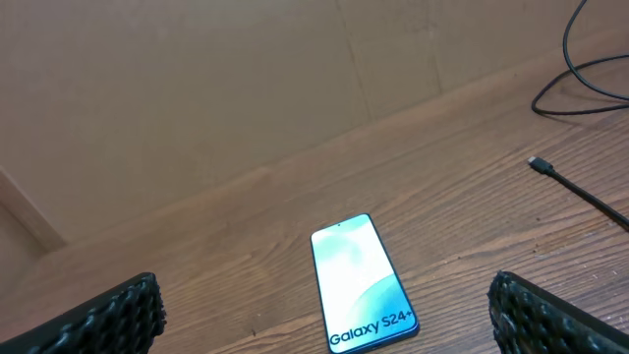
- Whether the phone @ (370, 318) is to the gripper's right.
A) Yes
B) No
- A
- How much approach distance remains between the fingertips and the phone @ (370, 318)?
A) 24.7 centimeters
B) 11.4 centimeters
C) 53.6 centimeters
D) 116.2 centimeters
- B
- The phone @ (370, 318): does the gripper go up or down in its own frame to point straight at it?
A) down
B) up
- A
